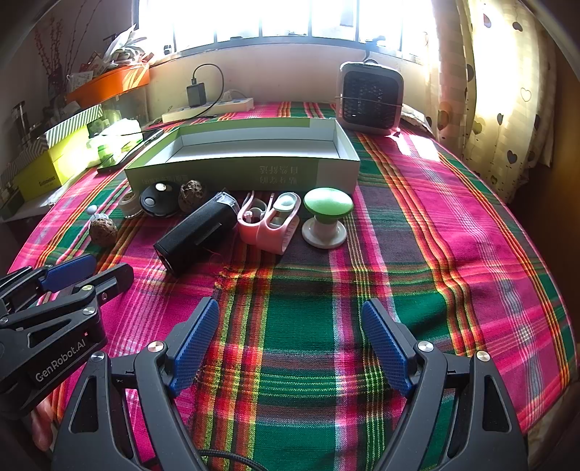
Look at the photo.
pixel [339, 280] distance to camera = 13.3 cm
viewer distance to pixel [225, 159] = 18.2 cm
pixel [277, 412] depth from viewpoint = 8.3 cm
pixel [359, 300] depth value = 12.6 cm
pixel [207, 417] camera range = 7.8 cm
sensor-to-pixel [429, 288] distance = 12.9 cm
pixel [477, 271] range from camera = 13.4 cm
